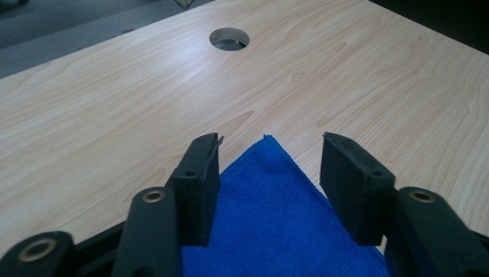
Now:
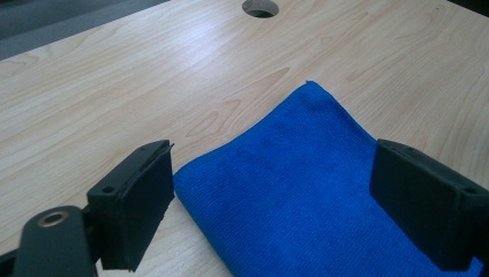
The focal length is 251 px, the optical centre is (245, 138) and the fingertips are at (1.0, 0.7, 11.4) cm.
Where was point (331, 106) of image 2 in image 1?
[289, 169]
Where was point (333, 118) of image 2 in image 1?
[292, 182]
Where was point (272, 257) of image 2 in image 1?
out of view
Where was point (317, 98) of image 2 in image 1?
[274, 158]
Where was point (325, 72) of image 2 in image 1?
[293, 115]
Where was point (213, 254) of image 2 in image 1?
out of view
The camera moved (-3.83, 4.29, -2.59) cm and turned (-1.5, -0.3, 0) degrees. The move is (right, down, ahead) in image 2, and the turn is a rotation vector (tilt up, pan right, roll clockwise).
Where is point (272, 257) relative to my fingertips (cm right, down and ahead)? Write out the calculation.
Same point in image 1: out of view, so can't triangulate
Depth ≈ 16.0 cm
Right of the camera = (x - centre x) × depth / focal length = (272 - 245) × 16.0 / 251 = 1.7 cm
Down from the camera = (y - centre y) × depth / focal length = (257 - 138) × 16.0 / 251 = 7.6 cm
Offset = (right, down, depth) - fingertips = (1.7, 7.6, 16.0) - (1.0, 0.7, 11.4) = (0.7, 6.9, 4.6) cm
If I closed now, would that point be between the fingertips? no
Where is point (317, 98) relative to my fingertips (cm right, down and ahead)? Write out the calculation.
Same point in image 1: (274, 158)
Lens distortion: small
Corrected for the turn = (274, 158) rotated by (1.5, 0.3, 0) degrees = (275, 151)
Parallax in y = 151 - 98 = 53 px
Pixels from centre = 151 - 138 = 13 px
Depth = (focal length × move down - pixels from centre × move ahead) / parallax = (251 × 4.29 - 13 × (-2.59)) / 53 = (1076.79 - (-33.67)) / 53 = 1110.46 / 53 = 21.0 cm
Right of the camera = (x - centre x) × depth / focal length = (317 - 245) × 21.0 / 251 = 6.0 cm
Down from the camera = (y - centre y) × depth / focal length = (98 - 138) × 21.0 / 251 = -3.3 cm
Offset = (right, down, depth) - fingertips = (6.0, -3.3, 21.0) - (1.0, 0.7, 11.4) = (5.0, -4.0, 9.6) cm
If I closed now, would that point be between the fingertips? no
